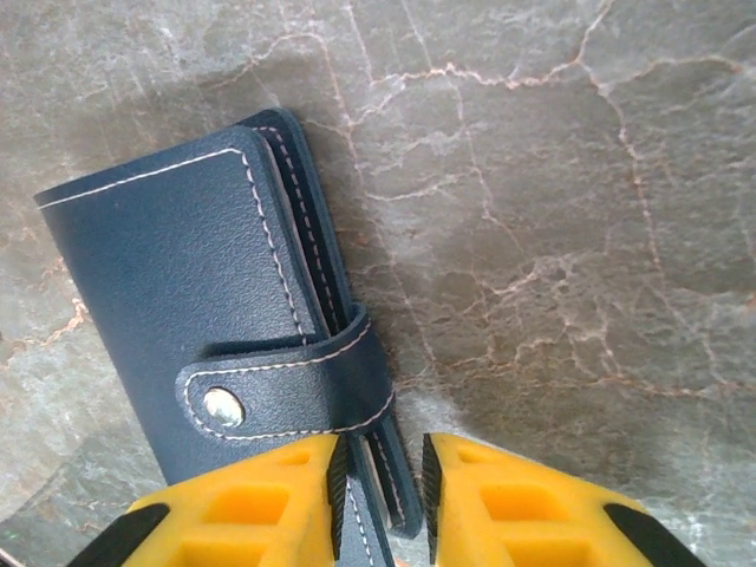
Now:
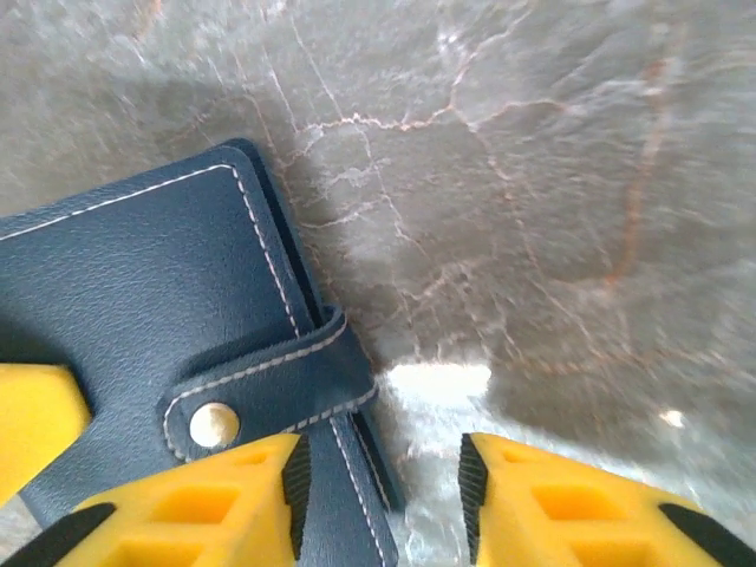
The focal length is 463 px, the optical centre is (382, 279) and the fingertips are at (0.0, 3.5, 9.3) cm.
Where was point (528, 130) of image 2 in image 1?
[681, 97]
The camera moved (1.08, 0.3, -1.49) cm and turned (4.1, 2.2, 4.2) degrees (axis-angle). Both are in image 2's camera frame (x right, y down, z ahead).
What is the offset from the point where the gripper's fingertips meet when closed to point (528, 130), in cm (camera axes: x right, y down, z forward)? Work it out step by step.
Match in image 1: (681, 97)
Lens distortion: small
With the camera's turn undone = (681, 97) rotated by (-4.1, -2.2, -4.2) degrees = (637, 118)
Disparity in x = 637 - 528 = 109 px
Pixels from centre = 637 - 382 = 255 px
Depth = (focal length × move right - pixels from centre × move ahead) / disparity = (463 × 1.08 - 255 × (-1.49)) / 109 = (500.04 - (-379.95)) / 109 = 879.99 / 109 = 8.1 cm
Right of the camera = (x - centre x) × depth / focal length = (528 - 382) × 8.1 / 463 = 2.6 cm
Down from the camera = (y - centre y) × depth / focal length = (130 - 279) × 8.1 / 463 = -2.6 cm
From the fingertips = (right, down, depth) - fingertips = (2.6, -2.6, 8.1) - (0.0, 3.5, 9.3) = (2.6, -6.1, -1.2) cm
If I closed now, would that point be between the fingertips? no
